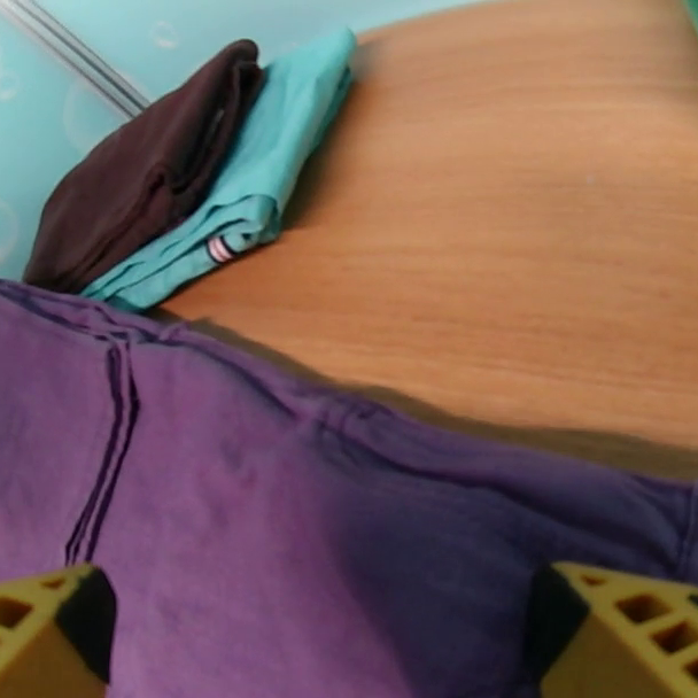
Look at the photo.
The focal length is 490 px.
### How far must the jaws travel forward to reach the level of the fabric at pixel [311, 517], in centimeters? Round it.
6 centimeters

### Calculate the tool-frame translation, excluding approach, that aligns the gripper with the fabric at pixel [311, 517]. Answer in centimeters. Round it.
left 1 centimeter and down 3 centimeters

